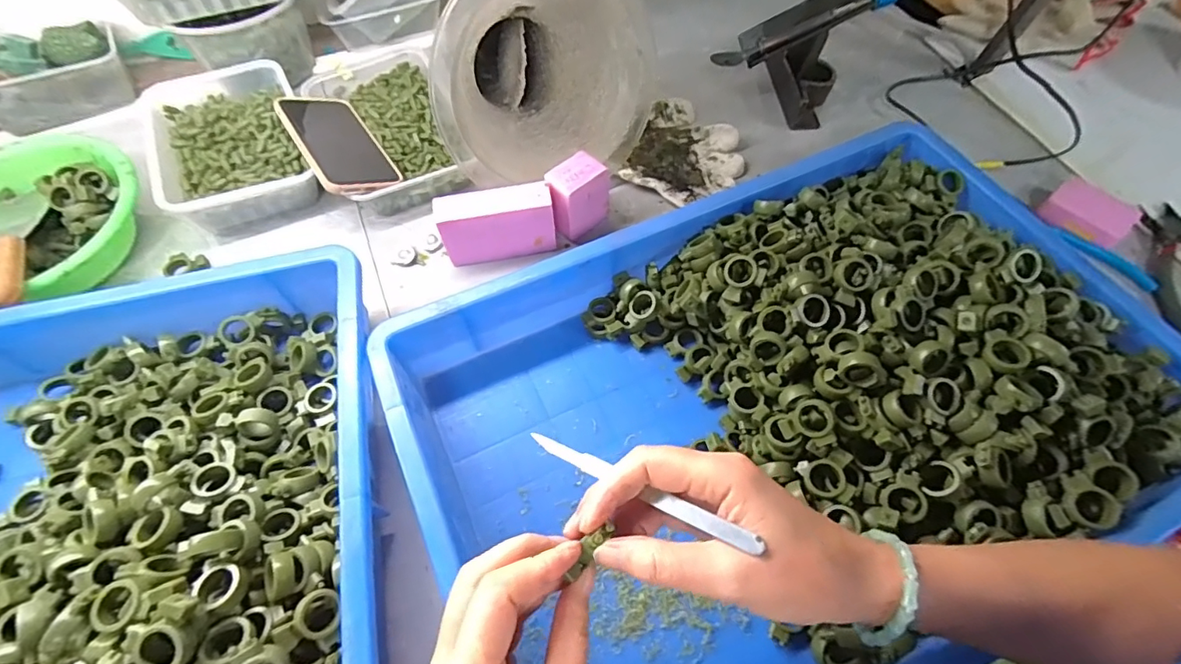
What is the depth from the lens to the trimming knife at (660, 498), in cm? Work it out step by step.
Edges: (530, 434), (765, 552)
Actual size parallel to the image plane ≈ 13.8 cm
Size in pixels = √((765 - 530)² + (552 - 434)²) = 263 px
Focal length ≈ 510 px
Distance = focal length × actual size / size in pixels = 510 × 13.8 / 263 = 26.8 cm
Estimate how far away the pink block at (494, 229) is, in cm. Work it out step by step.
Edges: (438, 232), (554, 213)
Actual size parallel to the image plane ≈ 11.5 cm
Size in pixels = √((554 - 438)² + (232 - 213)²) = 118 px
Distance = focal length × actual size / size in pixels = 510 × 11.5 / 118 = 49.7 cm
